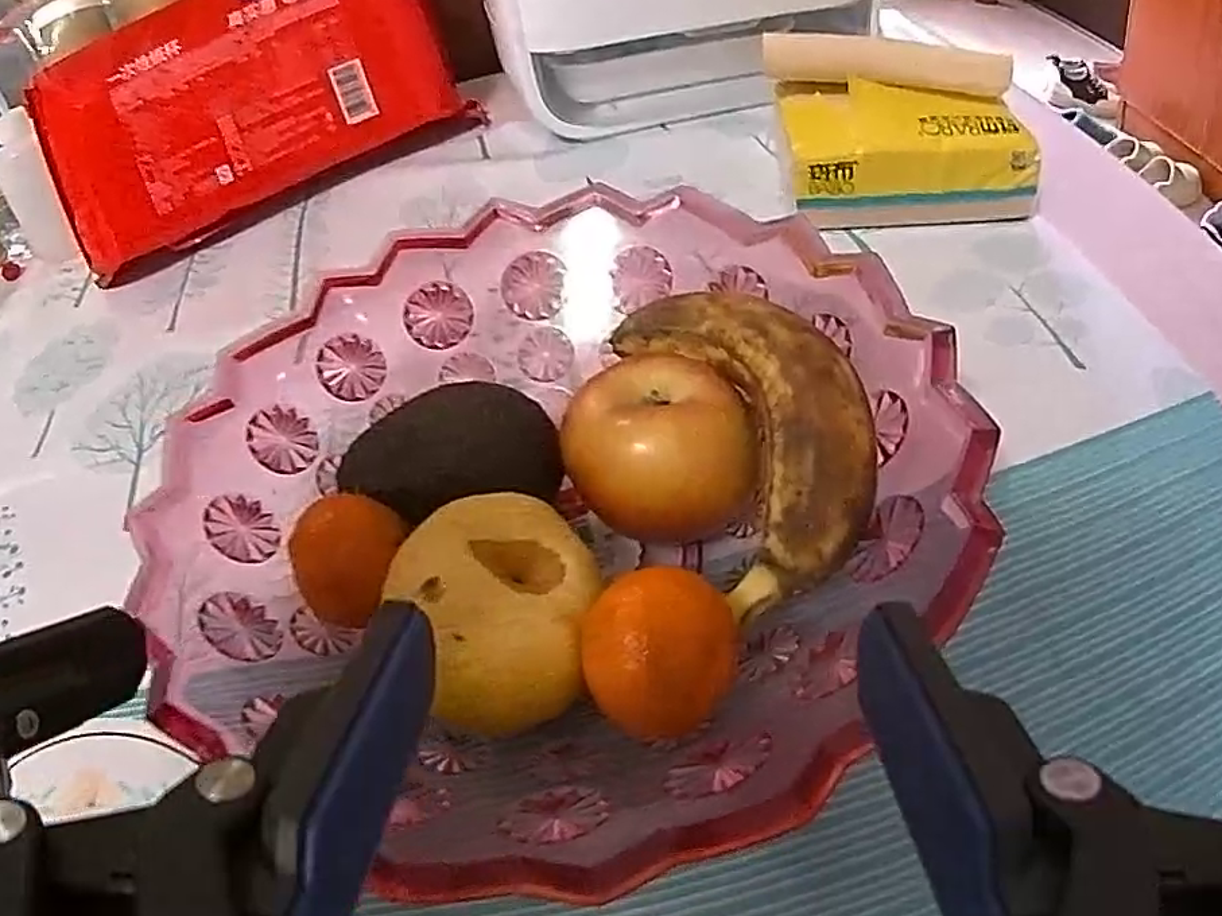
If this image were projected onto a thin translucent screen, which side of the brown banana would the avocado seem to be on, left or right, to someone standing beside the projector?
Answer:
left
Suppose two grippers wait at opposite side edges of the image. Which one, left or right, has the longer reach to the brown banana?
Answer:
left
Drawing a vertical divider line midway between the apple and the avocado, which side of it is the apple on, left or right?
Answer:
right
